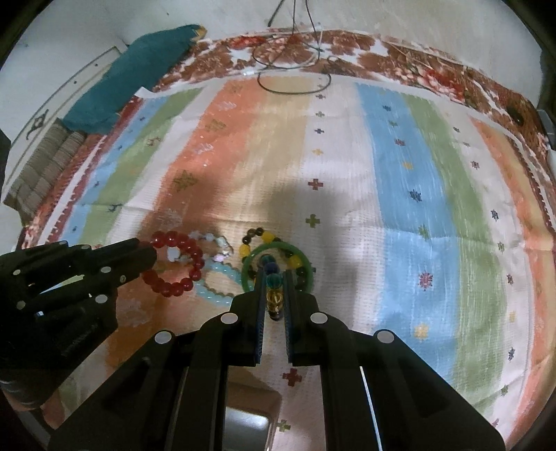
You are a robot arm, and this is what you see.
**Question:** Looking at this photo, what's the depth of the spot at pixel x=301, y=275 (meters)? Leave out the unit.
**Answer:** 0.213

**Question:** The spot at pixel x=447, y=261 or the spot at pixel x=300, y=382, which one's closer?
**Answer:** spot at pixel x=300, y=382

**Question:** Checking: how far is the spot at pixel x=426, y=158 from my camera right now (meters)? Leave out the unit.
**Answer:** 0.271

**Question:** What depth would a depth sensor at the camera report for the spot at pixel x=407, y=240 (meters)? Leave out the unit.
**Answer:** 0.212

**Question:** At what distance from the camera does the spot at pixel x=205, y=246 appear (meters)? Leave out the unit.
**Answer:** 0.240

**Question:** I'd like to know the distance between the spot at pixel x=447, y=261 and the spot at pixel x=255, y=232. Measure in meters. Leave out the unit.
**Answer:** 0.234

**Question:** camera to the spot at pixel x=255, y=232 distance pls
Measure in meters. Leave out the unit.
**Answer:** 0.238

